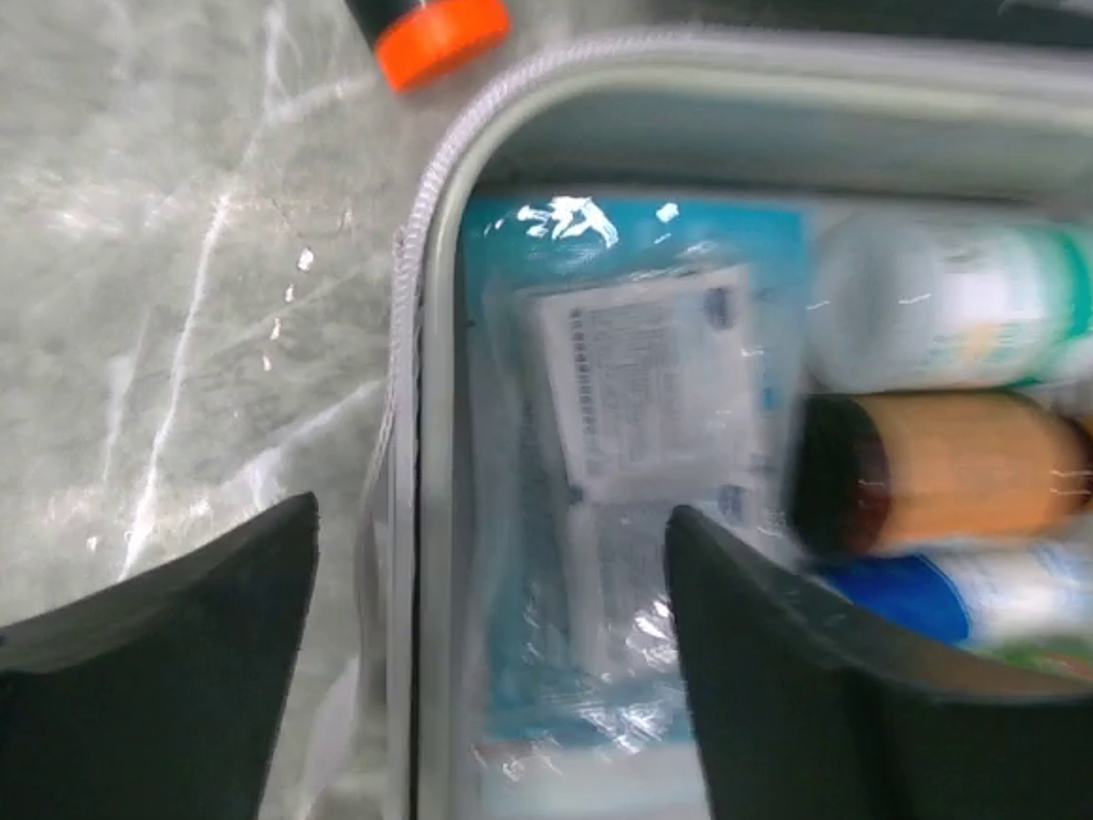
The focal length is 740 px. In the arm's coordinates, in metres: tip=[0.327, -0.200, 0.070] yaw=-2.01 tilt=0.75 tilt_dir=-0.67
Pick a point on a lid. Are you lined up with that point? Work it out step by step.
Lid: pixel (460, 23)
Where the gripper would land, going straight down: (468, 480)
Offset right in the image ≈ -0.002 m
Offset up in the image ≈ 0.104 m
Image right, in the arm's axes = (cos(yaw), sin(yaw)) = (cos(-2.01), sin(-2.01)) = (-0.425, -0.905)
Image up, in the arm's axes = (-sin(yaw), cos(yaw)) = (0.905, -0.425)
Move = offset right · image right + offset up · image up = -0.002 · (-0.425, -0.905) + 0.104 · (0.905, -0.425) = (0.095, -0.042) m
Target = tip + move = (0.327, -0.200) + (0.095, -0.042) = (0.422, -0.242) m
Distance to move = √(0.095² + (-0.042)²) = 0.104 m
Lined up (within 0.02 m)? 0.104 ≥ 0.02, so no
